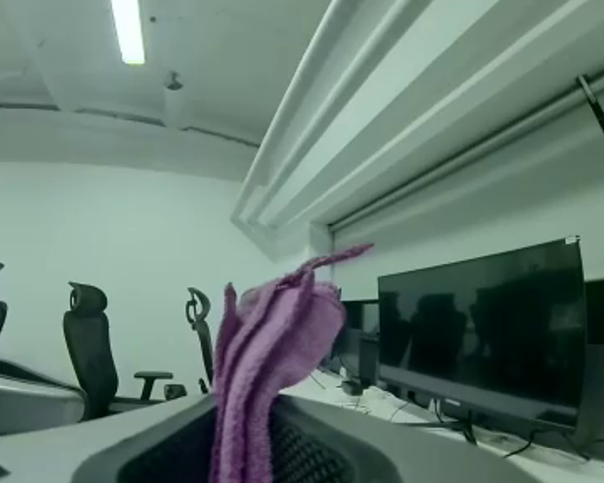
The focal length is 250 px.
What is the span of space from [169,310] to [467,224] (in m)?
2.229

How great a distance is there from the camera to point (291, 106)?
112.8 centimetres

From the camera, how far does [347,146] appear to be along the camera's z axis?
141.4 cm

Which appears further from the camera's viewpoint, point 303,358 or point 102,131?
point 102,131

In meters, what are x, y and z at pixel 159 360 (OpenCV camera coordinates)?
(-1.217, 1.045, 1.829)

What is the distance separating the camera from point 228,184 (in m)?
2.672

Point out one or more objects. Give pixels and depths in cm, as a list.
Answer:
- cloth (256, 413): 7.6 cm

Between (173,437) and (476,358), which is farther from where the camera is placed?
(476,358)

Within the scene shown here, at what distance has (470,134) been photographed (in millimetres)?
952

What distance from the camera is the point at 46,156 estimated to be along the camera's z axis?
5.978ft

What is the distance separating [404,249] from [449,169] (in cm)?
46.3

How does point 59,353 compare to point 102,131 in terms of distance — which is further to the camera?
point 102,131

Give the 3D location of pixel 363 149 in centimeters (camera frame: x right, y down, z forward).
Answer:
(35.2, -50.9, 139.8)

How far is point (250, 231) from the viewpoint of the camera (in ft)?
8.546

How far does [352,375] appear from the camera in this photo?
110.5 cm

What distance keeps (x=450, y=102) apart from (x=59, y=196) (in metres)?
3.092

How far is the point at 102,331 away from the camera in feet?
3.515

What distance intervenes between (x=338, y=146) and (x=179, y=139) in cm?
205.5
